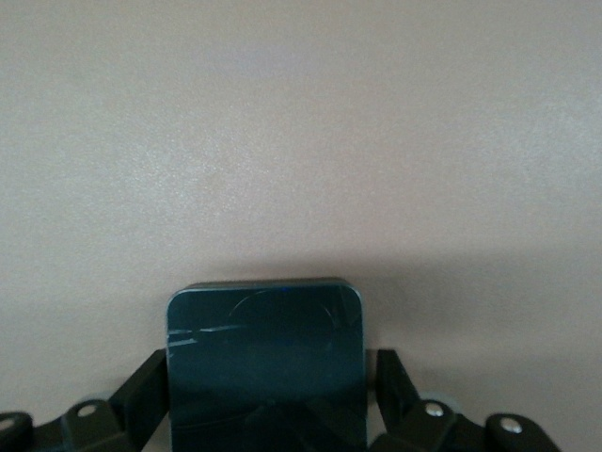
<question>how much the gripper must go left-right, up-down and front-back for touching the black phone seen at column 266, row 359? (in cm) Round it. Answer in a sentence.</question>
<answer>Move 0 centimetres left, 1 centimetre up and 3 centimetres back.</answer>
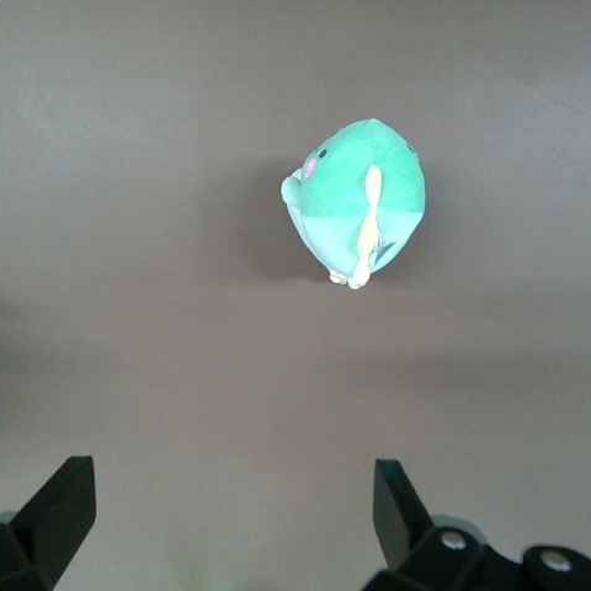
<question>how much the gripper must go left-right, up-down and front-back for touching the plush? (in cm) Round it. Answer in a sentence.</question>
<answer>Move 8 centimetres right, 11 centimetres up and 21 centimetres forward.</answer>
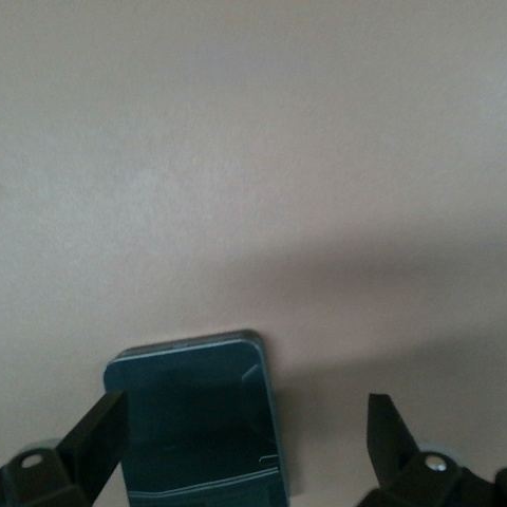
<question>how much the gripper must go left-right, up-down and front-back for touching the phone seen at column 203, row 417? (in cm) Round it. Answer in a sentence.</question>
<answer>Move 2 centimetres left, 2 centimetres down and 2 centimetres forward.</answer>
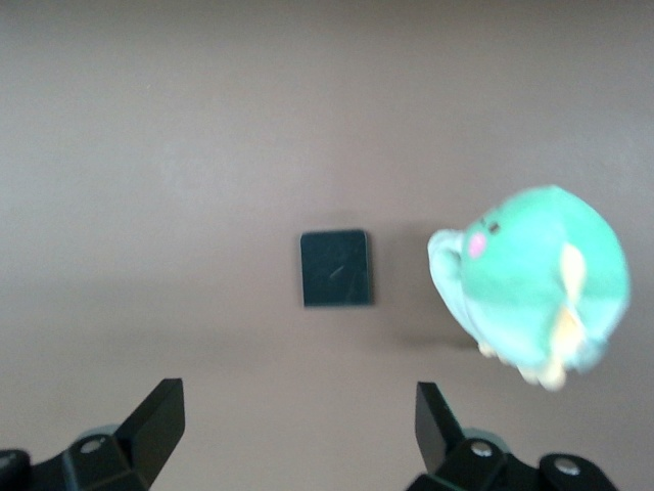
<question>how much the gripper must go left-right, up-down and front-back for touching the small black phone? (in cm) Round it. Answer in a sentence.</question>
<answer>Move 2 centimetres right, 0 centimetres up and 27 centimetres forward.</answer>
